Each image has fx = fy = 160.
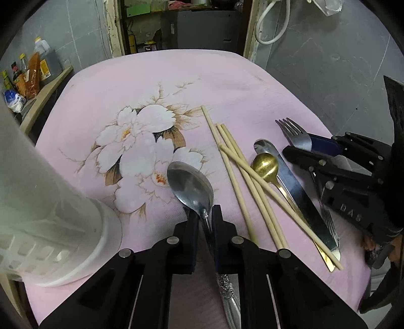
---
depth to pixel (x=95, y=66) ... 257 millimeters.
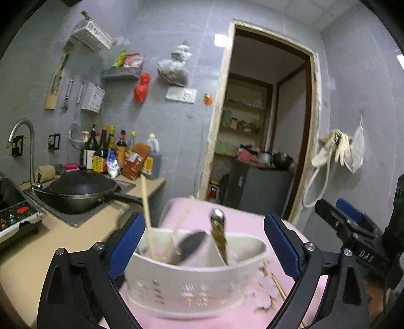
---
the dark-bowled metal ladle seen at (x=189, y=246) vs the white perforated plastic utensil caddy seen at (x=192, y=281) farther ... The dark-bowled metal ladle.
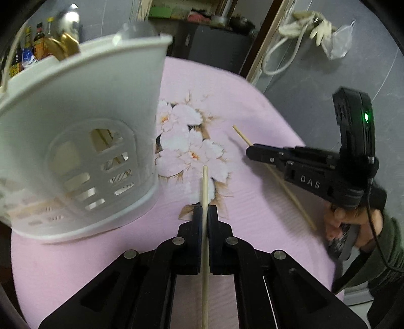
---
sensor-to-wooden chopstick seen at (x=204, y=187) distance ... 156 millimeters.
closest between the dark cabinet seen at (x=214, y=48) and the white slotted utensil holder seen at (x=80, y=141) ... The white slotted utensil holder.
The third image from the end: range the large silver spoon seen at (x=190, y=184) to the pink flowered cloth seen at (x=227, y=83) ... 185 millimeters.
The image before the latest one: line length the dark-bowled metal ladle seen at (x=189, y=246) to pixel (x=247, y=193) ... 1184 millimeters.
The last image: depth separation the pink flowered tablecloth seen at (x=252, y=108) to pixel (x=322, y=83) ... 205 millimeters.
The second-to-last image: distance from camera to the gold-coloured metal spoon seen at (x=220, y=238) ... 196 millimeters.
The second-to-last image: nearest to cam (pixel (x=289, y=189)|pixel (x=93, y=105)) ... Pixel (x=93, y=105).
